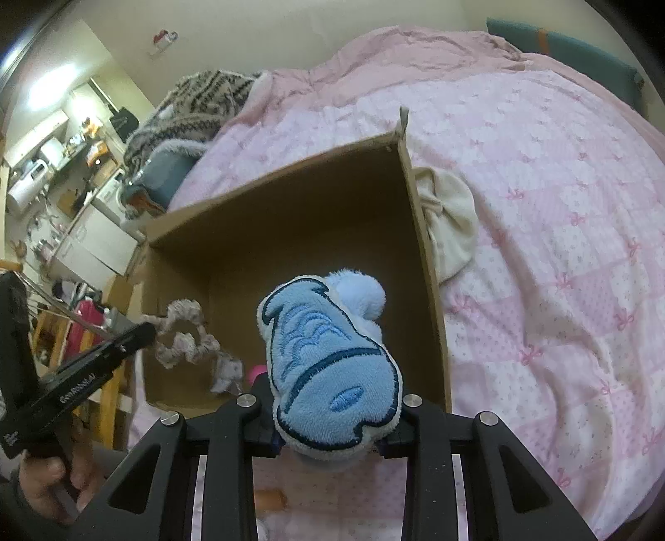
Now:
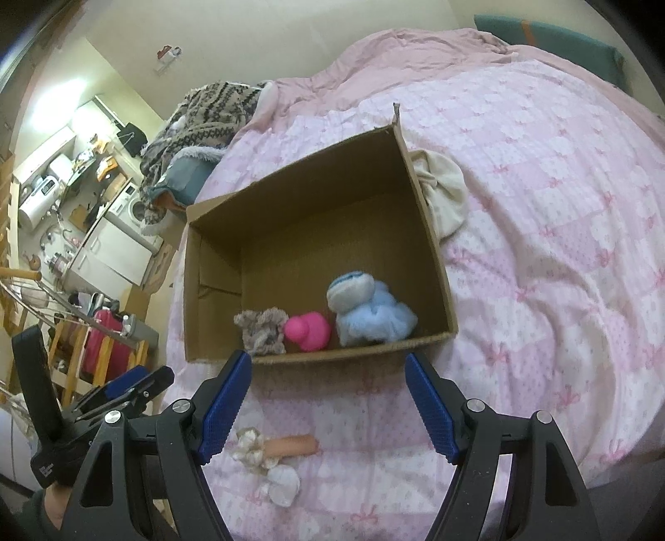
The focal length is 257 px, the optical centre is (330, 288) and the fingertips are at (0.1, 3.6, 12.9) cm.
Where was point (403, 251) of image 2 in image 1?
[396, 297]
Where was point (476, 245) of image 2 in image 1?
[481, 291]
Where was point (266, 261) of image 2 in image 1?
[236, 287]
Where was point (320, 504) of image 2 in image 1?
out of view
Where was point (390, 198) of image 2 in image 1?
[387, 227]
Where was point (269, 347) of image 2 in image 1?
[234, 389]
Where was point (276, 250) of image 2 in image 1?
[247, 276]
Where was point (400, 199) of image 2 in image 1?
[398, 229]
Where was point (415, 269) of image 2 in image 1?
[407, 321]
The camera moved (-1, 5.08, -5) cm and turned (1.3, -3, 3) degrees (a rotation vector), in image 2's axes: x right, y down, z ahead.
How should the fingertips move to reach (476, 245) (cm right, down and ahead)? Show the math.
Match in image 1: (481, 291)
Lens distortion: too large to triangulate
Depth by eye ≈ 26.7 cm
Right of the camera ≈ 17.4 cm
Down from the camera ≈ -5.2 cm
From the fingertips = (right, down, depth) - fingertips = (17.4, -5.2, 26.7) - (0.1, 3.6, 12.9) = (17.3, -8.8, 13.8) cm
Between the fingers? no
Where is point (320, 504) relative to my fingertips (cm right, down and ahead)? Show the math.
Match in image 1: out of view, so can't triangulate
Depth by eye ≈ 17.7 cm
Right of the camera ≈ -0.9 cm
Down from the camera ≈ 20.2 cm
From the fingertips = (right, down, depth) - fingertips = (-0.9, 20.2, 17.7) - (0.1, 3.6, 12.9) = (-1.0, 16.6, 4.8) cm
Between the fingers? no
